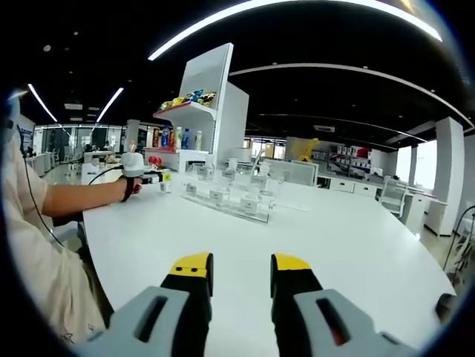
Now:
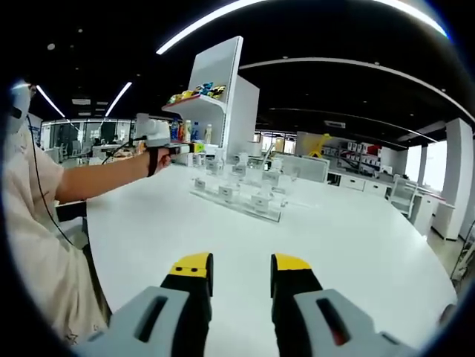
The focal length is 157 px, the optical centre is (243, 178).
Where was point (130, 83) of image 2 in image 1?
[122, 89]
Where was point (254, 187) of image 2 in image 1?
[243, 191]
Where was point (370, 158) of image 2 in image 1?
[360, 160]
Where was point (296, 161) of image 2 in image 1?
[286, 165]
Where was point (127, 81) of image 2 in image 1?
[119, 87]
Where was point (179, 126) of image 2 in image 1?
[169, 133]
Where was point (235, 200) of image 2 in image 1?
[225, 203]
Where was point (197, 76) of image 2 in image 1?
[188, 83]
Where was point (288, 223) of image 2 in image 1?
[277, 224]
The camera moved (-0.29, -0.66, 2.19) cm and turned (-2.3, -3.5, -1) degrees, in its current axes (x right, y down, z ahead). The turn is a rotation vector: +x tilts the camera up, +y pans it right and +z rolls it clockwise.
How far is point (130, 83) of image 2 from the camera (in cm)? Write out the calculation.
Same point in image 1: (122, 89)
Lens distortion: too large to triangulate
Depth ≈ 302.8 cm
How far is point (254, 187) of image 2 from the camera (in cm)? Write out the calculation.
Same point in image 1: (243, 191)
Lens distortion: small
With the camera's turn undone = (243, 191) rotated by (2.3, 3.5, 1) degrees = (252, 185)
Parallax in x = 252 − 254 = -2 px, too small to triangulate
Depth ≈ 44.2 cm
